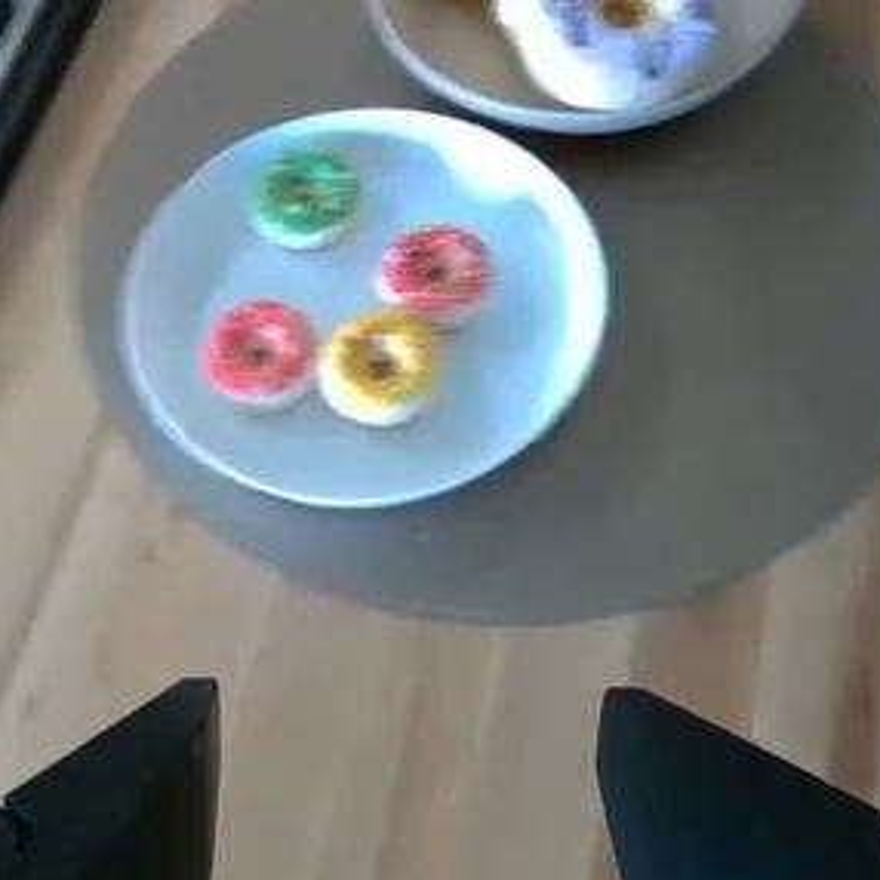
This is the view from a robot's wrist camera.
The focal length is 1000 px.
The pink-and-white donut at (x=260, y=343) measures 4.5 centimetres across.
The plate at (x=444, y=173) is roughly 20.5 centimetres across.
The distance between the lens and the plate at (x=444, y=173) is 45.5 centimetres.
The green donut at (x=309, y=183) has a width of 4.7 centimetres.
